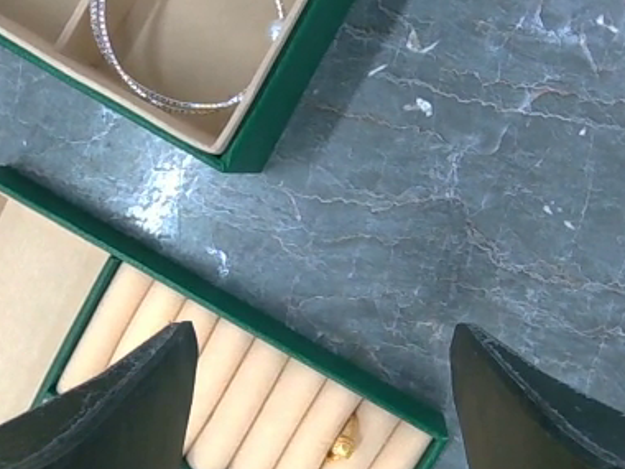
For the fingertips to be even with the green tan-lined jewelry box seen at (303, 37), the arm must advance 10.5 centimeters.
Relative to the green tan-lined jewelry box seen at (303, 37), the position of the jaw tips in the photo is lower.
